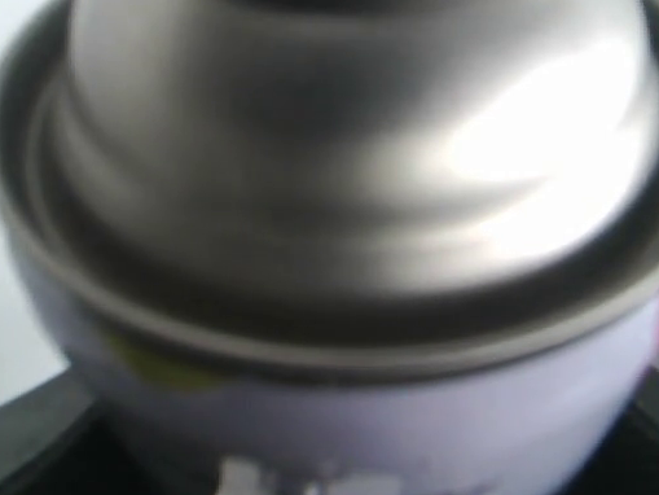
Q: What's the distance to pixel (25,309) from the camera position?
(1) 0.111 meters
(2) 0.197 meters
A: (2) 0.197 meters
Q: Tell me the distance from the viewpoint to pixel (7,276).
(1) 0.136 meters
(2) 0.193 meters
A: (2) 0.193 meters
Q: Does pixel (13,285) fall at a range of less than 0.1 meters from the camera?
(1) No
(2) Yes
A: (1) No
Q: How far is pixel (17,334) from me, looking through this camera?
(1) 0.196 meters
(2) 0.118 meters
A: (1) 0.196 meters
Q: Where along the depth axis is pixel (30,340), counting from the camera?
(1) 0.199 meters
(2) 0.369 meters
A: (1) 0.199 meters
